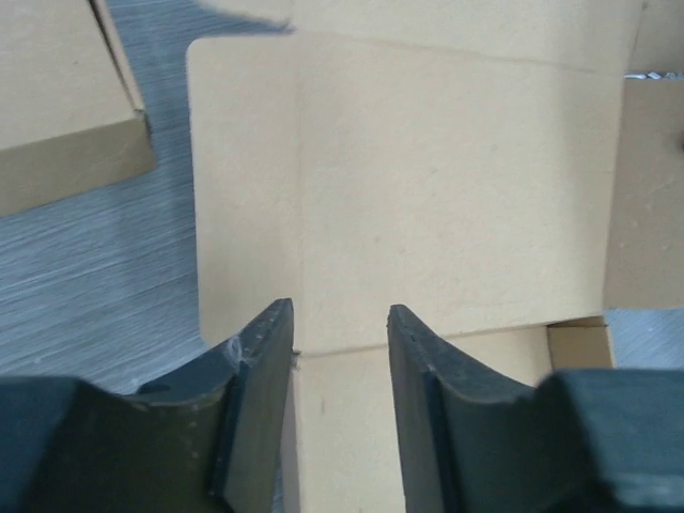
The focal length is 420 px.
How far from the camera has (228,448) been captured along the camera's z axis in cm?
6.8

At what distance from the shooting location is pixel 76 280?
10.25 inches

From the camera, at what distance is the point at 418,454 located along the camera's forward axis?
0.08 metres

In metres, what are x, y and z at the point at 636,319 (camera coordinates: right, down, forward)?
(0.306, 0.063, 0.430)

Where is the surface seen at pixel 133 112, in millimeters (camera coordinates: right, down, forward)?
(-114, -79, 226)

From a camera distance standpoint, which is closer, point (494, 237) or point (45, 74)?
point (45, 74)

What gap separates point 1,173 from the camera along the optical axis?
0.22m

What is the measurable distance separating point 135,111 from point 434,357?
0.21m

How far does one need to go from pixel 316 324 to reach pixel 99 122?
6.30 inches

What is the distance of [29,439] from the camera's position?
0.105ft

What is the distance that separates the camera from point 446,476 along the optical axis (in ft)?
0.21

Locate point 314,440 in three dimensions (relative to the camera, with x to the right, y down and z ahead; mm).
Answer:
(-20, 130, 297)

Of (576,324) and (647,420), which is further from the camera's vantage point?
(576,324)

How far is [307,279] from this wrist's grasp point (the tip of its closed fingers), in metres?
0.08

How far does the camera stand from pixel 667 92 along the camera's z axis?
274mm

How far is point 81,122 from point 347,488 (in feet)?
0.95

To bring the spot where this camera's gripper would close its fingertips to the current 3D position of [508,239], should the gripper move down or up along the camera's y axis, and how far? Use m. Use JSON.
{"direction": "up", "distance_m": 0.029}

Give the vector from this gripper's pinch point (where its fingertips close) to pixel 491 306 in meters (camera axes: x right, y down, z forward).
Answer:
(0.103, 0.016, 0.133)

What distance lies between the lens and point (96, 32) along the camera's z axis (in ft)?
0.74

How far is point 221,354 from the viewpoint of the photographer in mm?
95

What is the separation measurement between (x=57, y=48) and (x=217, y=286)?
153 millimetres

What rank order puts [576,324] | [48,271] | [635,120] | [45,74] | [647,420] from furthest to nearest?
1. [576,324]
2. [635,120]
3. [48,271]
4. [45,74]
5. [647,420]

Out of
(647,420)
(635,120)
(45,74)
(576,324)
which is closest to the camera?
(647,420)

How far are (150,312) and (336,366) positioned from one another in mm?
132

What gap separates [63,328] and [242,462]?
23.5 centimetres

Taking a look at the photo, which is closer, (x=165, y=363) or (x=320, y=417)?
(x=165, y=363)

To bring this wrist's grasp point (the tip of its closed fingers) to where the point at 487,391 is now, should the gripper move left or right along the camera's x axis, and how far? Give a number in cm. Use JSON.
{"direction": "right", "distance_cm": 2.7}
